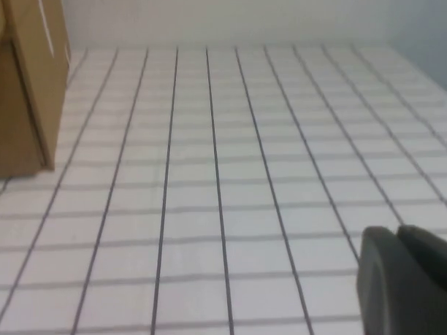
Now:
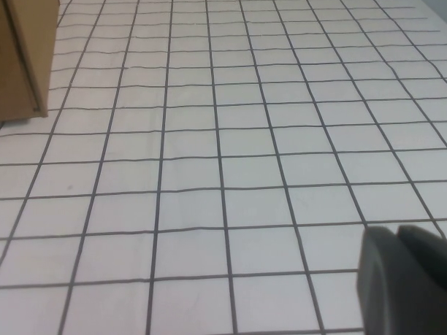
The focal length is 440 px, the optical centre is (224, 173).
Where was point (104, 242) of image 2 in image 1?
[105, 291]
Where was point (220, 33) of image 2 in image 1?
[221, 95]
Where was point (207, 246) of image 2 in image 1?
[207, 294]
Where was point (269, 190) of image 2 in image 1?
[269, 241]
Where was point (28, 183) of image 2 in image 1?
[33, 235]
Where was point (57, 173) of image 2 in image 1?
[61, 224]
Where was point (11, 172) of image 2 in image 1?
[16, 224]
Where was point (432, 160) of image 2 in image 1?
[428, 210]
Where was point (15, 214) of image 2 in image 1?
[19, 264]
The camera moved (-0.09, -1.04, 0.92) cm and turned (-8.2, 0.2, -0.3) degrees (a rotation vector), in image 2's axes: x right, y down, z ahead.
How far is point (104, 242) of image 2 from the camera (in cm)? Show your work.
In image 1: (105, 291)
Lens distortion: small
Without the rotation = (105, 291) rotated by (8.2, -0.2, 0.3) degrees = (106, 225)
Disparity in y = 225 − 242 = -17 px
Pixels from centre = 225 − 173 = 52 px
Depth = (focal length × move down − pixels from centre × move ahead) ÷ disparity = (440 × (-1.04) − 52 × 0.92) ÷ (-17) = (-457.6 − 47.84) ÷ (-17) = -505.44 ÷ (-17) = 29.7 cm
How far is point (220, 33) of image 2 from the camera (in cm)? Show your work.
In image 1: (221, 95)
Lens distortion: small
Without the rotation = (221, 95) rotated by (8.2, -0.2, 0.3) degrees = (220, 28)
Disparity in y = 28 − 33 = -5 px, too small to triangulate
Depth by eye ≈ 53.3 cm
